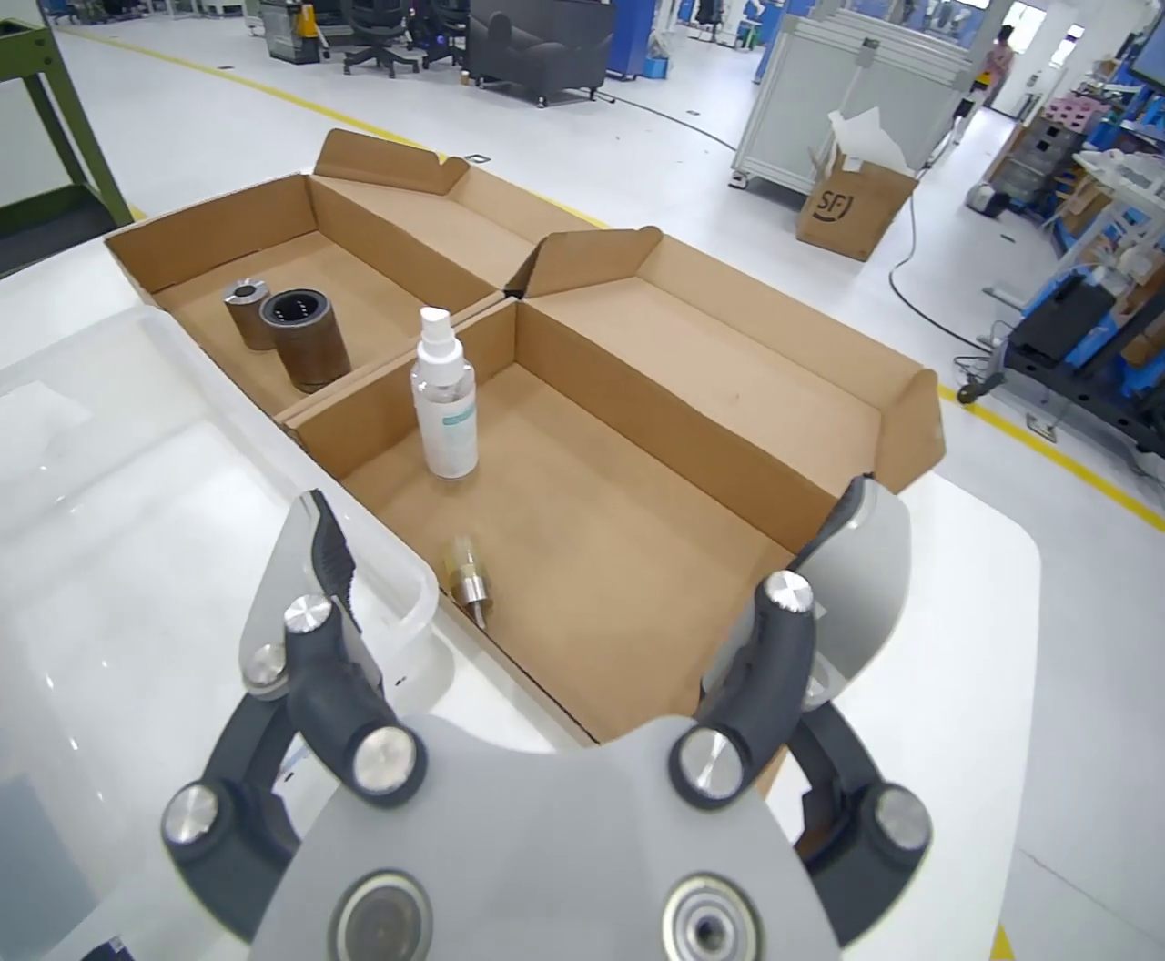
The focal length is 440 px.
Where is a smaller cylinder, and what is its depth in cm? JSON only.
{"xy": [246, 310], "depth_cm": 35.8}
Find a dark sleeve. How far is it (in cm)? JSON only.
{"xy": [304, 336], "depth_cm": 32.5}
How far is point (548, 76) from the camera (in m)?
2.836
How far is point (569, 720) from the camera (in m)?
0.221
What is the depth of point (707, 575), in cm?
31.7
